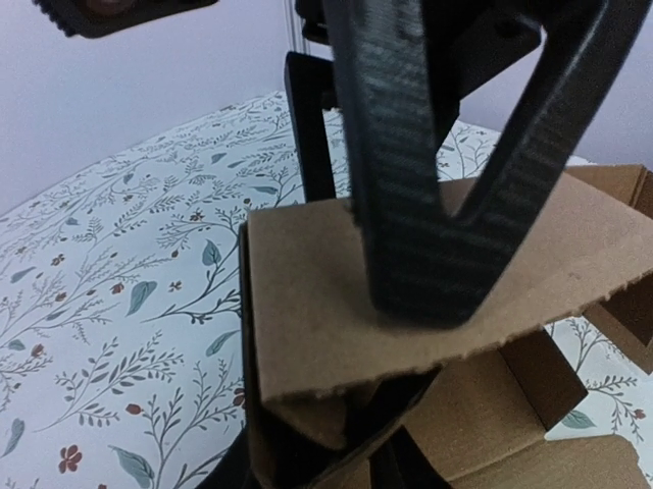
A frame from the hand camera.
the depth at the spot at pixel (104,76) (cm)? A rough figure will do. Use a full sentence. The range from the camera to the spot at pixel (104,76) is 41 cm.
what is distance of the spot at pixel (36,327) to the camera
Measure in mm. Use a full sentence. In this image, the depth of the spot at pixel (36,327) is roughly 192 mm.
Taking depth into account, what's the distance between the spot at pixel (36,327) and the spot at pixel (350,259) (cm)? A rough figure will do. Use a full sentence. The spot at pixel (36,327) and the spot at pixel (350,259) are 26 cm apart.
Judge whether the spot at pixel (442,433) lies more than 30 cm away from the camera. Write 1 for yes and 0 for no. 0
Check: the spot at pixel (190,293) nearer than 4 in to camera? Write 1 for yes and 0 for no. 0
